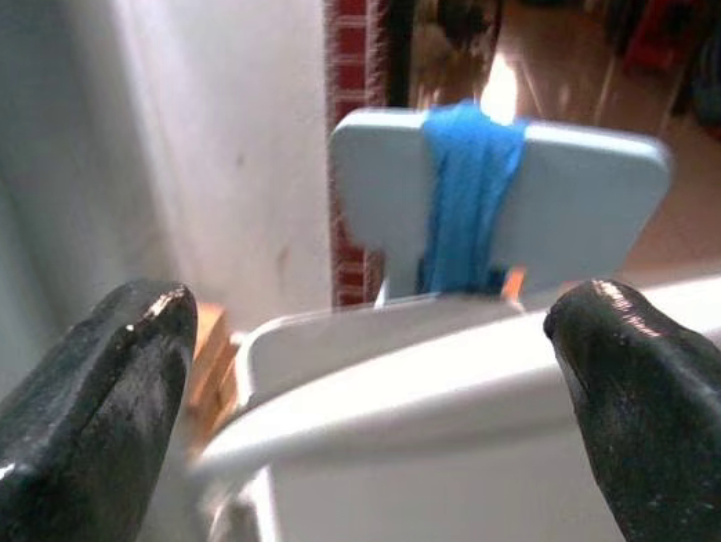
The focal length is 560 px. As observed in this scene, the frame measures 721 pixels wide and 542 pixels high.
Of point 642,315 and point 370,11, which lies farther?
point 370,11

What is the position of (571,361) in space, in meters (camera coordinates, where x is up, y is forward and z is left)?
(-0.016, 0.099, -0.037)

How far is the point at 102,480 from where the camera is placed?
6.5 centimetres

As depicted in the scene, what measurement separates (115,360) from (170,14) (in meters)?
0.86

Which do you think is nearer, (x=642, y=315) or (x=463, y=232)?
(x=642, y=315)

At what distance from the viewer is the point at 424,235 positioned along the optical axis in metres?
0.69

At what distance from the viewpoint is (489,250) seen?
0.64 meters

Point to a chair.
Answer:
[578,191]

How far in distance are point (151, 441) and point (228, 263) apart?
0.95 m

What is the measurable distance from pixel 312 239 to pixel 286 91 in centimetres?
24.7

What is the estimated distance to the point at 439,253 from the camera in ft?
2.19

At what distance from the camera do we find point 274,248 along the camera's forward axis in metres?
0.97

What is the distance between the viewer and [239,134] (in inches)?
34.26

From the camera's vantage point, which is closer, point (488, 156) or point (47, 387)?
point (47, 387)

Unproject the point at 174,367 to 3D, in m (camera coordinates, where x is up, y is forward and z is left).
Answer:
(-0.016, 0.089, 0.030)

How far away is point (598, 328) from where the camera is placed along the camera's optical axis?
8.9cm

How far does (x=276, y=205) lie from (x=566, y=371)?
85.0 centimetres

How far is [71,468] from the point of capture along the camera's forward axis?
59mm
